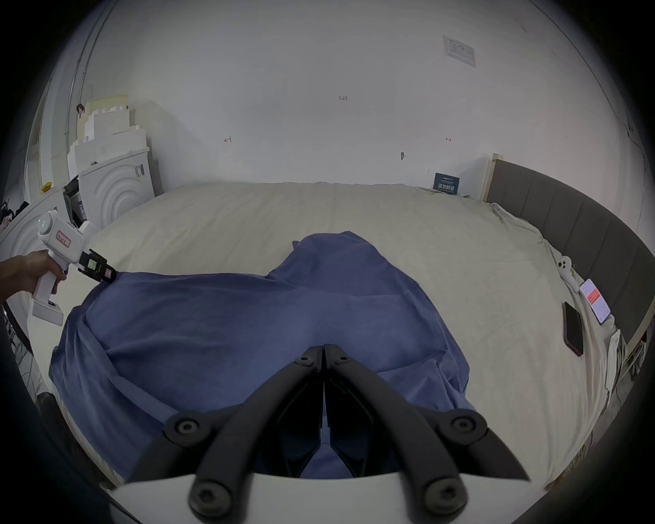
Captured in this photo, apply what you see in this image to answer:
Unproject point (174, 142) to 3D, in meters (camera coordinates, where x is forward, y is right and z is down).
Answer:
(0.826, -0.983, -0.770)

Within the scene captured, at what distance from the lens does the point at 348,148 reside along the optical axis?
89.4cm

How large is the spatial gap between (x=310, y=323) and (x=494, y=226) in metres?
0.736

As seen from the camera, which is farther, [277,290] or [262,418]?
[277,290]

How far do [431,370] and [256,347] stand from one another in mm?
190

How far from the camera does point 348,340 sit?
0.678 ft

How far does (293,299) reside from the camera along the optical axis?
25.0 centimetres

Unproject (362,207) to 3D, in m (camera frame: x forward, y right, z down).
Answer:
(0.581, 0.106, -0.169)

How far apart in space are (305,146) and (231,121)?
460mm

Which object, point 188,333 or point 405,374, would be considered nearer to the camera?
point 405,374

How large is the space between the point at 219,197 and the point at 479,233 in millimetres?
935

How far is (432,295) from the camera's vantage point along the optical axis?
0.277 metres

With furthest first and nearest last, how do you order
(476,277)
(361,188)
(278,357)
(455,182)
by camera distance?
(455,182), (361,188), (476,277), (278,357)

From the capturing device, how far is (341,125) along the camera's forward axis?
32.46 inches

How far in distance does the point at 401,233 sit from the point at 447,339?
30.0cm

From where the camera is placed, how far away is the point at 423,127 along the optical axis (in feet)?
2.594

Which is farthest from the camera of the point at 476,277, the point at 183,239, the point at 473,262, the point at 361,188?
the point at 361,188

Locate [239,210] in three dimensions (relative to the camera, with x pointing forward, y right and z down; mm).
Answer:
(536, -265, -157)

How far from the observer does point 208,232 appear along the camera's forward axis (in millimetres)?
413

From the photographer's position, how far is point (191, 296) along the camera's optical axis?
239mm

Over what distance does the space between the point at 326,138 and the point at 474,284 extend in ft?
3.050

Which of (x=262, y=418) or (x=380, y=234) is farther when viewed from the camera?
(x=380, y=234)

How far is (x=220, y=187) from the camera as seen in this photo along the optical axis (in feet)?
2.780
